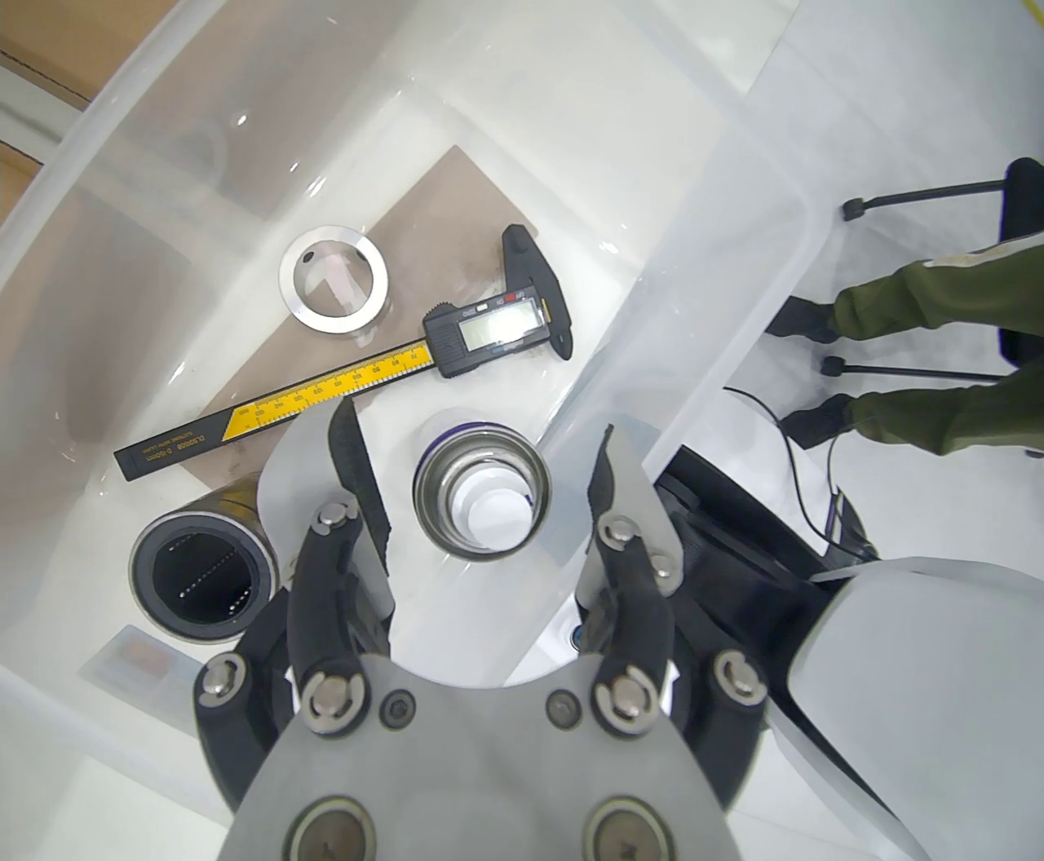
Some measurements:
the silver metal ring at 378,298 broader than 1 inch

Yes.

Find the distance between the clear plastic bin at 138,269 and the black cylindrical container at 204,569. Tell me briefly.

Around 4.3 inches, point to point.

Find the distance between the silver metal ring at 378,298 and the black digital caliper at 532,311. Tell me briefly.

Close to 2.9 inches.

